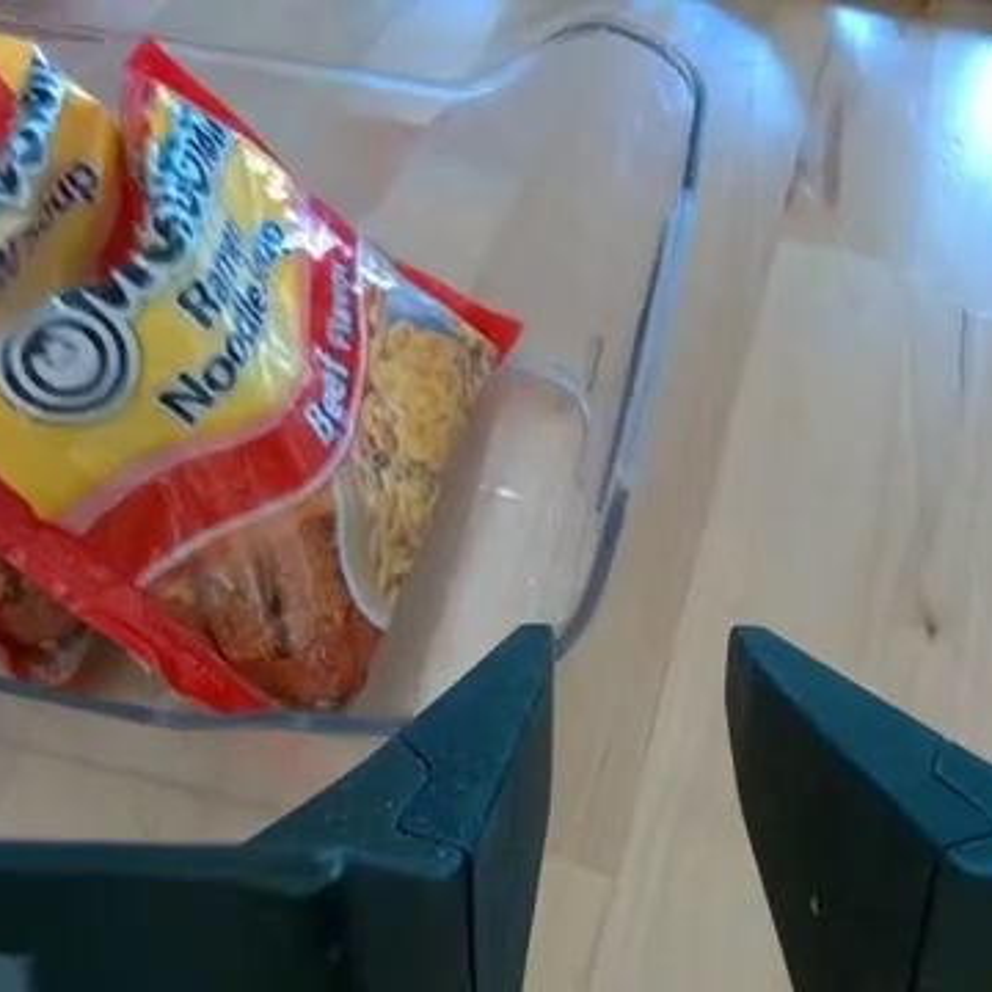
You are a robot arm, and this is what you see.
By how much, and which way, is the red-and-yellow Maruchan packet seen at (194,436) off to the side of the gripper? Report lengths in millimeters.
It's 82 mm to the left.
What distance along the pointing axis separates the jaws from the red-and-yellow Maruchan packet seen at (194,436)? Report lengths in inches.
Looks like 2.9 in.
